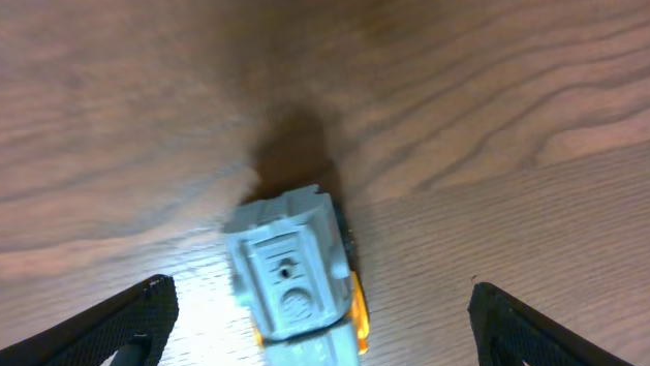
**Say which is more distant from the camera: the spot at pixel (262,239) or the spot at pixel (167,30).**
The spot at pixel (167,30).

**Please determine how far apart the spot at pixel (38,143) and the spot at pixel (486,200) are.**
0.26 meters.

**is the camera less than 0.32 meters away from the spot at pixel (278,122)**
Yes.

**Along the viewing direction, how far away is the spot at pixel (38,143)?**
0.18 meters.

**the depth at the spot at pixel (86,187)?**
0.18 meters.

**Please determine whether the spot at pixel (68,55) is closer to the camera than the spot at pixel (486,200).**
Yes.

